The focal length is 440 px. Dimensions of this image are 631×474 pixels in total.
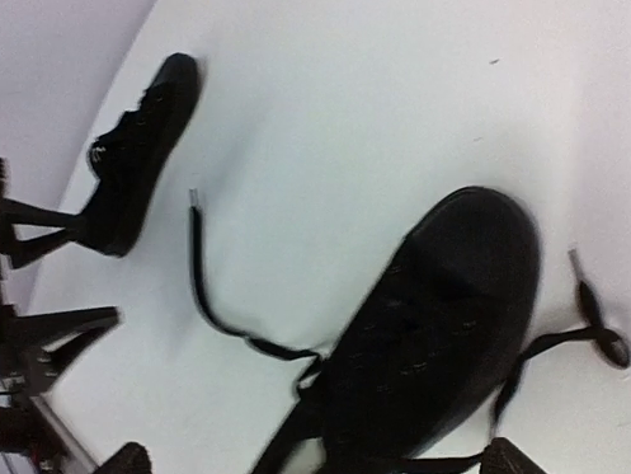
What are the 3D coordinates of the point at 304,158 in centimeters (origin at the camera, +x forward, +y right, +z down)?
(35.4, -0.9, -6.4)

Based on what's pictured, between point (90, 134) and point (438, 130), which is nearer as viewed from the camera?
point (438, 130)

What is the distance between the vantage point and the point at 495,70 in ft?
0.91

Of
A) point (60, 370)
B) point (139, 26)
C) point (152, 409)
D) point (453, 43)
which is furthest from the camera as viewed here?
point (139, 26)

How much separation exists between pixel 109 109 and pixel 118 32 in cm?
17.1

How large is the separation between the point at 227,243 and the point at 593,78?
12.28 inches

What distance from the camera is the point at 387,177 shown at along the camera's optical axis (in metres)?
0.30

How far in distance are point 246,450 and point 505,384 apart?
19.2cm

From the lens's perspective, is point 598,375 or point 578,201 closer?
point 598,375

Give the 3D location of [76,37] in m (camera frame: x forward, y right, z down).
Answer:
(0.613, -0.403, -0.338)

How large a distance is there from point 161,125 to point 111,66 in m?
0.35

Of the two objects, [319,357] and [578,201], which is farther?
[319,357]

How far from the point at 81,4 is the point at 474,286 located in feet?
2.47

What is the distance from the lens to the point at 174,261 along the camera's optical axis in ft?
1.34

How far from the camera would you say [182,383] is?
354mm

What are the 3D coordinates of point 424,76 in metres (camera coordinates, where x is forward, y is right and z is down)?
(0.312, 0.083, -0.122)

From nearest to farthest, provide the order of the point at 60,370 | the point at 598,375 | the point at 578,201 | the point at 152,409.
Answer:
1. the point at 598,375
2. the point at 578,201
3. the point at 60,370
4. the point at 152,409

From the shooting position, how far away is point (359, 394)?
21.2 centimetres

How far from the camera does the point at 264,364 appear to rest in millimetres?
313

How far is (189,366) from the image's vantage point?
0.35 m

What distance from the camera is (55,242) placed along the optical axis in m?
0.32

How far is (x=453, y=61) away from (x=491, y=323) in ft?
0.66

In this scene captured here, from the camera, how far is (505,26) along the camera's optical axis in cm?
28.4
